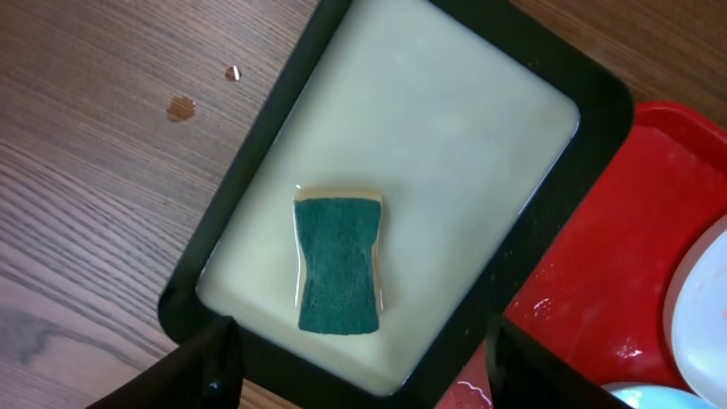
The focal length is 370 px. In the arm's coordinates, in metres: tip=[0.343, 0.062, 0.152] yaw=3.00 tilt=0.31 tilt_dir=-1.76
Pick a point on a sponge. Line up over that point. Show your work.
Sponge: at (336, 211)
Where the gripper would land: (359, 228)
Error right in the image ≈ -0.015 m
Error up in the image ≈ 0.010 m
Image right, in the arm's axes = (cos(yaw), sin(yaw)) = (cos(3.00), sin(3.00)) = (-0.990, 0.141)
Image up, in the arm's axes = (-sin(yaw), cos(yaw)) = (-0.141, -0.990)
Move = error right · image right + error up · image up = -0.015 · (-0.990, 0.141) + 0.010 · (-0.141, -0.990) = (0.013, -0.012) m
Goal = tip + move = (0.343, 0.062) + (0.013, -0.012) = (0.356, 0.050) m
Length of the move = √(0.013² + (-0.012)²) = 0.018 m
Lined up before moving (within 0.02 m)? 0.018 < 0.02, so yes
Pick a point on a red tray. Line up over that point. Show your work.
Red tray: at (586, 305)
Where the gripper would land: (359, 228)
Error right in the image ≈ 0.167 m
Error up in the image ≈ -0.064 m
Image right, in the arm's axes = (cos(yaw), sin(yaw)) = (cos(3.00), sin(3.00)) = (-0.990, 0.141)
Image up, in the arm's axes = (-sin(yaw), cos(yaw)) = (-0.141, -0.990)
Move = error right · image right + error up · image up = 0.167 · (-0.990, 0.141) + (-0.064) · (-0.141, -0.990) = (-0.156, 0.087) m
Goal = tip + move = (0.343, 0.062) + (-0.156, 0.087) = (0.187, 0.149) m
Length of the move = √((-0.156)² + 0.087²) = 0.179 m
Lined up before moving (within 0.02 m)? 0.179 ≥ 0.02, so no
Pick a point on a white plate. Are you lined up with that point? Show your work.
White plate: at (695, 306)
Where the gripper would land: (359, 228)
Error right in the image ≈ 0.248 m
Error up in the image ≈ -0.065 m
Image right, in the arm's axes = (cos(yaw), sin(yaw)) = (cos(3.00), sin(3.00)) = (-0.990, 0.141)
Image up, in the arm's axes = (-sin(yaw), cos(yaw)) = (-0.141, -0.990)
Move = error right · image right + error up · image up = 0.248 · (-0.990, 0.141) + (-0.065) · (-0.141, -0.990) = (-0.236, 0.099) m
Goal = tip + move = (0.343, 0.062) + (-0.236, 0.099) = (0.107, 0.161) m
Length of the move = √((-0.236)² + 0.099²) = 0.256 m
Lined up (within 0.02 m)? 0.256 ≥ 0.02, so no
